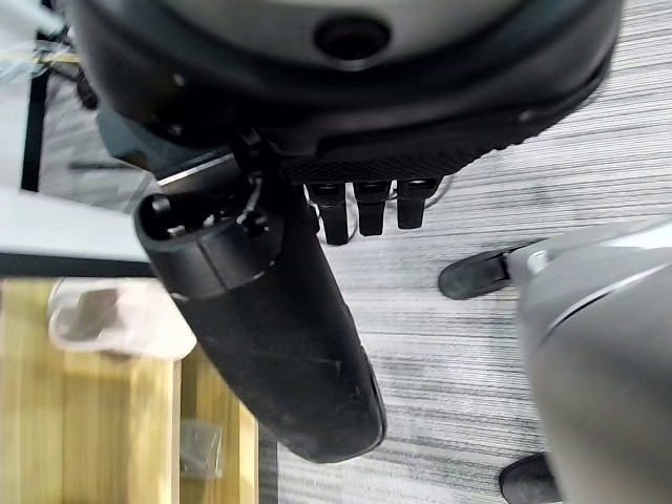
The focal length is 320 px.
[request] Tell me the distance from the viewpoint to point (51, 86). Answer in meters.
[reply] 1.069 meters.
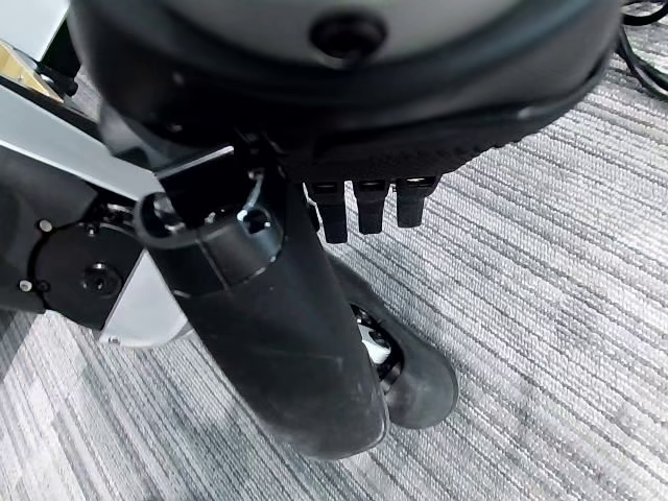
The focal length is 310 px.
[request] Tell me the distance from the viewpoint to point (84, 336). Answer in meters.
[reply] 0.466 meters.
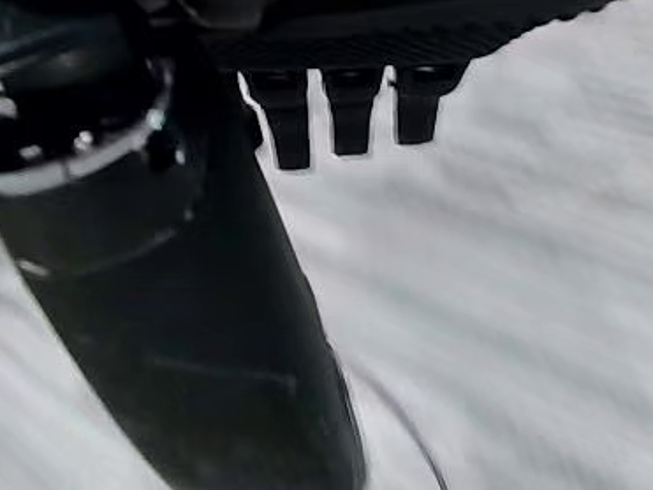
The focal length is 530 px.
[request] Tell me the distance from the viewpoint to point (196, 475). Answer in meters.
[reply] 0.089 meters.
